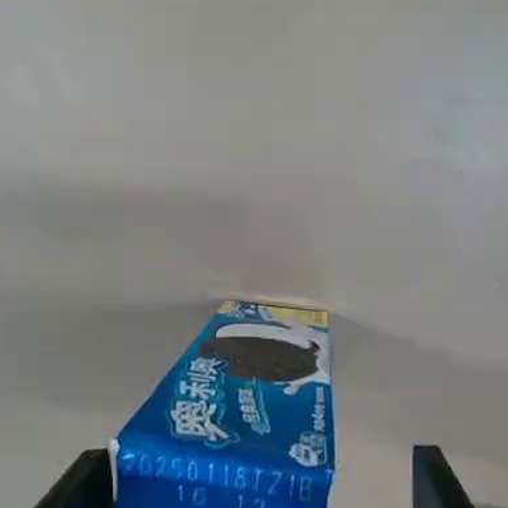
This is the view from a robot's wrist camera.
Lateral offset, tool tip to the box located at (223, 458) in m? Leave out the unit. Use signs: + is right. -> -0.011
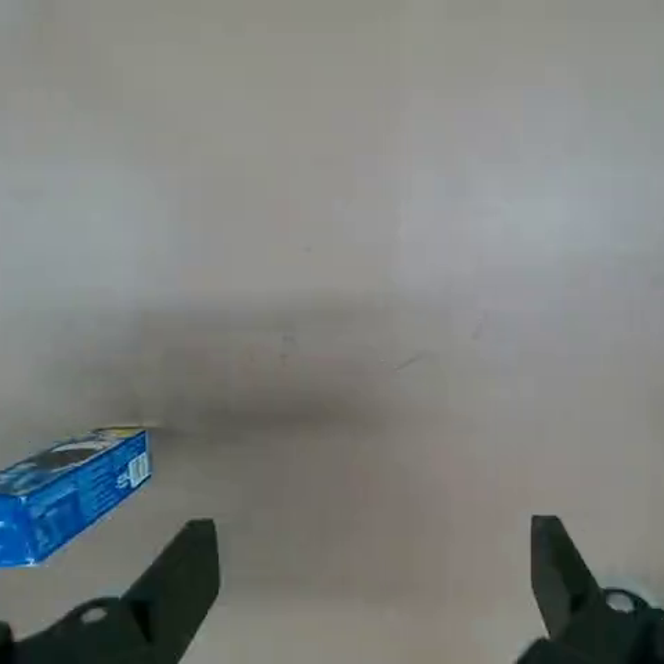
Lateral offset, tool tip to the blue box located at (36, 504) in m? Leave out the unit. Count right as positive. -> -0.267
